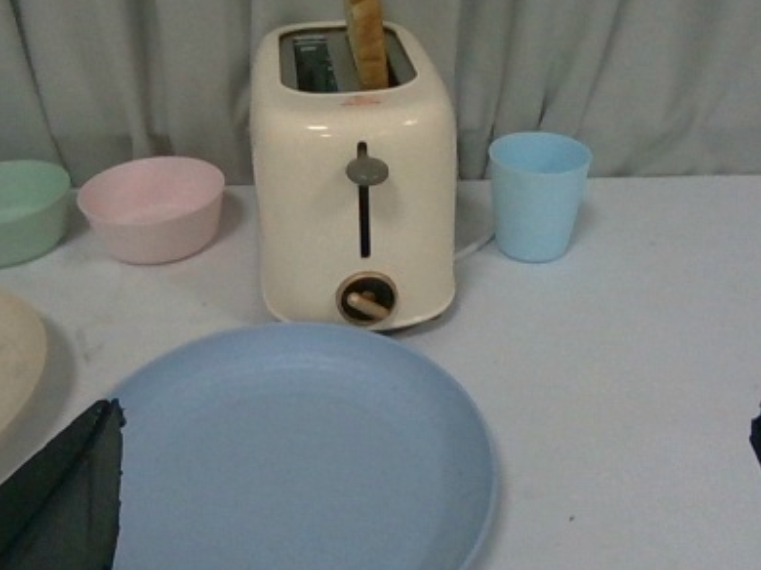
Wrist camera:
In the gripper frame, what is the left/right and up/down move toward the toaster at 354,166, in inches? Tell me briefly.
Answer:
Move 0.1in to the left and 4.8in down.
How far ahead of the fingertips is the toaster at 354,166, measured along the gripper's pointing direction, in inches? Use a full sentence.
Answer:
The along-axis distance from the fingertips to the toaster at 354,166 works out to 12.9in.
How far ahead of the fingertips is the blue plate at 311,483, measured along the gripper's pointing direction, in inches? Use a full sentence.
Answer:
The along-axis distance from the fingertips to the blue plate at 311,483 works out to 8.5in.
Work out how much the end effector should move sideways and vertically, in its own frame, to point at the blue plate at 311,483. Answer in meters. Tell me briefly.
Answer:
The gripper should go 0.026m to the left and 0.256m down.
